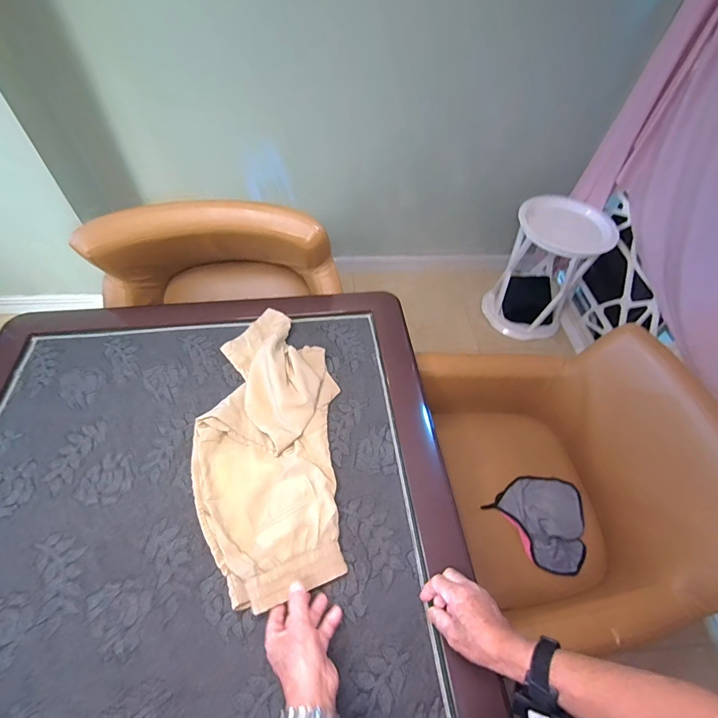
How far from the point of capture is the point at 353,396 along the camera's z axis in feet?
2.678

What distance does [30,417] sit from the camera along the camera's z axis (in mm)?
758

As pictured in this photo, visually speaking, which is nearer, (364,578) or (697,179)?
(364,578)

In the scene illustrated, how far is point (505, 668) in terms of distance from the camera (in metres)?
0.467

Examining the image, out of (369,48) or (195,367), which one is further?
(369,48)

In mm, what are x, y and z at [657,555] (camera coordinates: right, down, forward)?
(622, 409, 789)

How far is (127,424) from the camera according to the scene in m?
0.755

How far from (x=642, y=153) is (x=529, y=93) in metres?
0.585

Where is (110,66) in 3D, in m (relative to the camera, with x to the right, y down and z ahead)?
(-0.883, -1.040, 1.350)

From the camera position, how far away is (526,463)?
106.0cm

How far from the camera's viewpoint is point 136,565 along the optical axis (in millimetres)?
624

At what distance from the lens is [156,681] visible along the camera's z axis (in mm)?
539

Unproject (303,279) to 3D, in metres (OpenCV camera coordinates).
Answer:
(-0.175, -0.251, 1.200)

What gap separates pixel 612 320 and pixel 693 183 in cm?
61.2

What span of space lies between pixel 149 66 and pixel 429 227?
4.655ft

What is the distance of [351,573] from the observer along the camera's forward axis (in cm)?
61.7

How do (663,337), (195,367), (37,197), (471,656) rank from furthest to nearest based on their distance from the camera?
(37,197) → (663,337) → (195,367) → (471,656)

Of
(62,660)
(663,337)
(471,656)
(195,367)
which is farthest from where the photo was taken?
(663,337)

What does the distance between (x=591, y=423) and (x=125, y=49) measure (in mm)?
1943

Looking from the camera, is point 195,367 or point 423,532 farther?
point 195,367

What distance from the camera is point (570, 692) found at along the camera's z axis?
0.416 metres

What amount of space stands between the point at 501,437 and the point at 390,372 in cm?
46.3

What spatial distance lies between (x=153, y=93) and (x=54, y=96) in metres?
0.332
